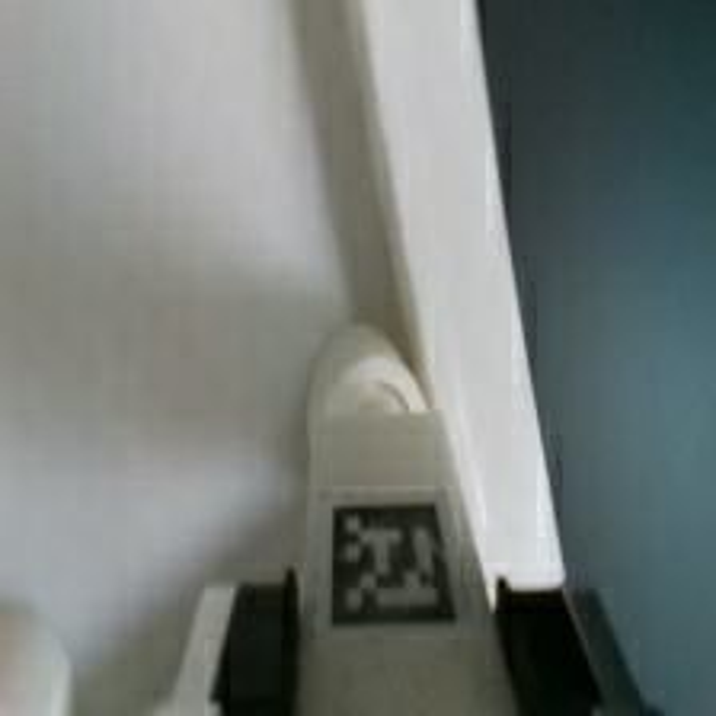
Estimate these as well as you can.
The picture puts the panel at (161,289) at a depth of 5.8 inches.
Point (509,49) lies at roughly 6.2 inches from the camera.
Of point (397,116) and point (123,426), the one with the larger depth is point (123,426).
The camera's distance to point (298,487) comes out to 6.4 inches.
